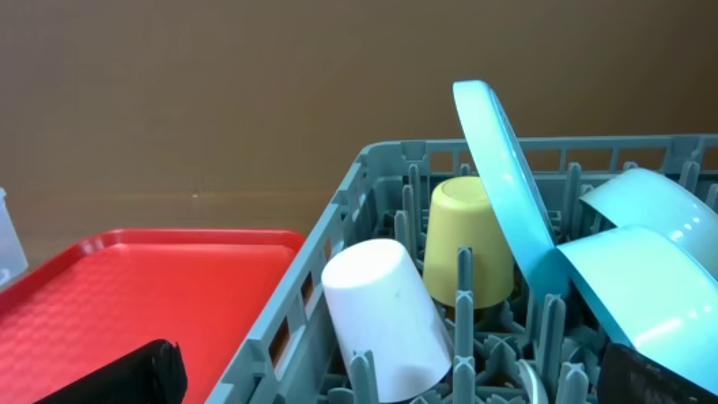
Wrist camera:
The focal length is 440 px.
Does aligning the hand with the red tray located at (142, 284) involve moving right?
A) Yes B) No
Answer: B) No
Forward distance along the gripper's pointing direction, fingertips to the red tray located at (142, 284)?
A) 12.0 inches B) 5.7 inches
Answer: A) 12.0 inches
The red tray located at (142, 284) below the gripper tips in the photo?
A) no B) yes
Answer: A) no
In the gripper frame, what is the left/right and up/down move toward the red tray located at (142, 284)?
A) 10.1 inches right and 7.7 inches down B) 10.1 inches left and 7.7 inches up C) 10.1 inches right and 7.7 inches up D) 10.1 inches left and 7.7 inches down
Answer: D) 10.1 inches left and 7.7 inches down
